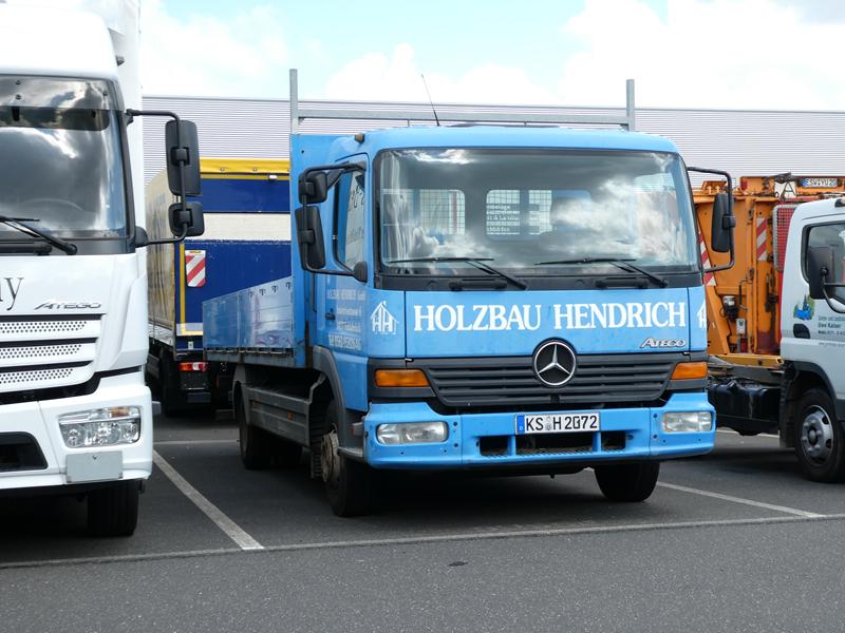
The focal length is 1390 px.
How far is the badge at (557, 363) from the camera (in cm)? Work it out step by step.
Opposite edges: (554, 339), (554, 387)
Actual size ≈ 28.2 cm
Apparent size = 387 − 339 = 48 px
Distance from the camera = focal length × actual size / apparent size = 1390 × 28.2 / 48 = 816.6 cm
